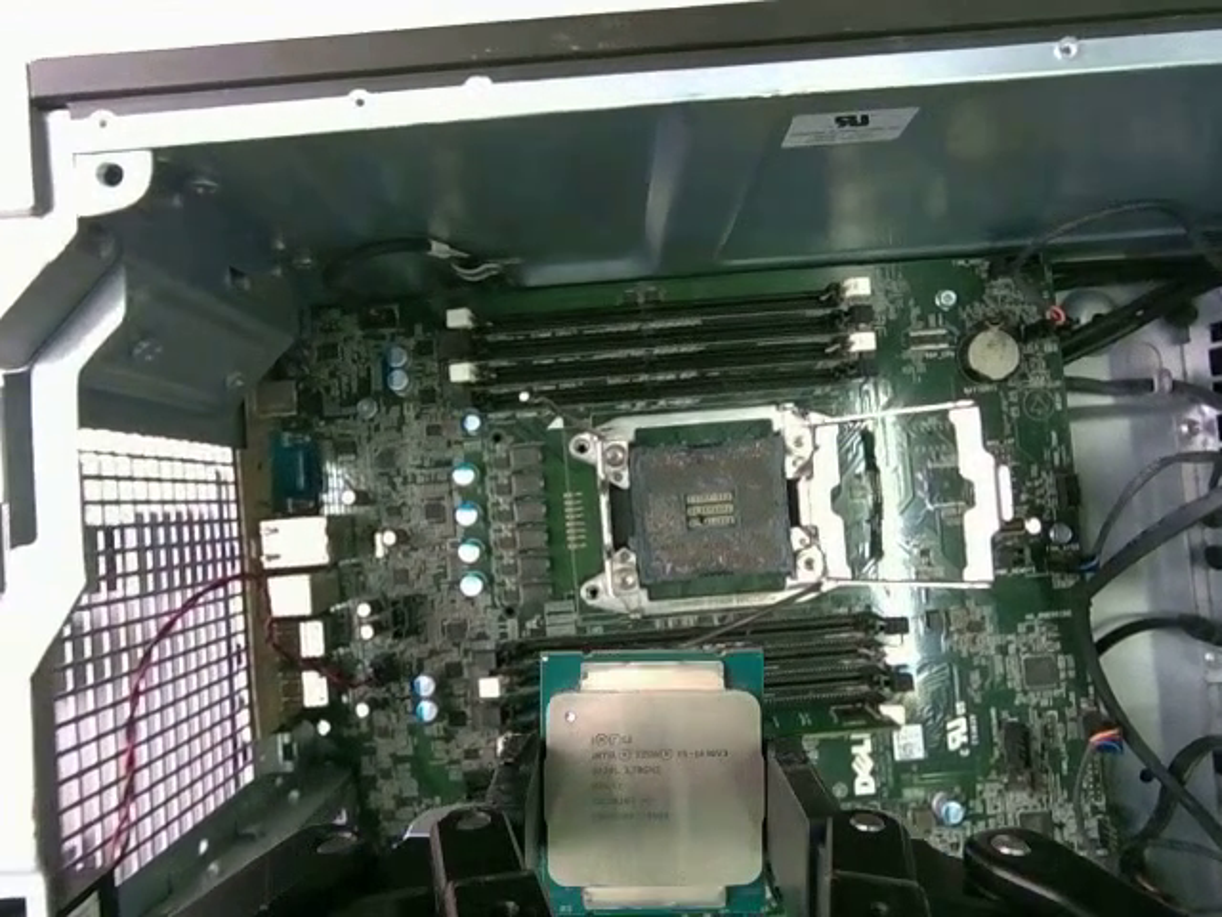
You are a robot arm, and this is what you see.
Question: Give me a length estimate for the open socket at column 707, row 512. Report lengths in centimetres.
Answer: 13.8 centimeters

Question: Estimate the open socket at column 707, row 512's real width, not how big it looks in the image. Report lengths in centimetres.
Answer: 7.1 centimeters

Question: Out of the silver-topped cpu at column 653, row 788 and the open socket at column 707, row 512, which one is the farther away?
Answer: the open socket

